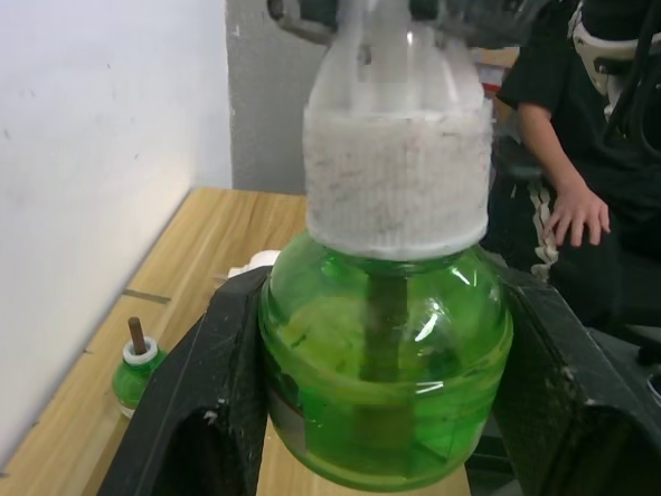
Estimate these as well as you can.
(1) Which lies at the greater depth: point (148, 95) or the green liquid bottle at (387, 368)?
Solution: point (148, 95)
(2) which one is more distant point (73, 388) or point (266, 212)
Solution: point (266, 212)
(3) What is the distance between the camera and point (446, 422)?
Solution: 6.8 cm
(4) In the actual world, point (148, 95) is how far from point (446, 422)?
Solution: 43.8 cm
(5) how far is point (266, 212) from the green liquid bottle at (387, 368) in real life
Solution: 50.6 cm
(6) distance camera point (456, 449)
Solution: 7.2 cm
